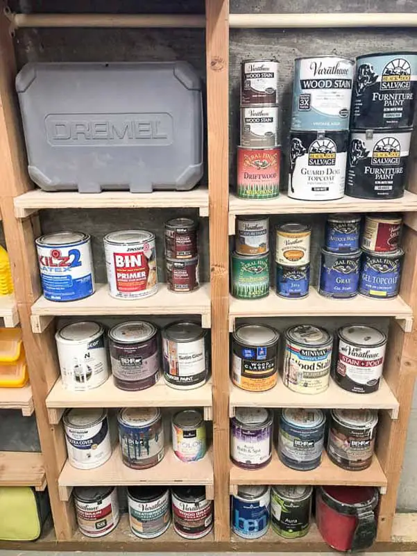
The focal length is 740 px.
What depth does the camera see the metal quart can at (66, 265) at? 1.39 m
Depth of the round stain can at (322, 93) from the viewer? 1.30 m
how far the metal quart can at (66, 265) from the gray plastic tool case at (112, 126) 0.28 m
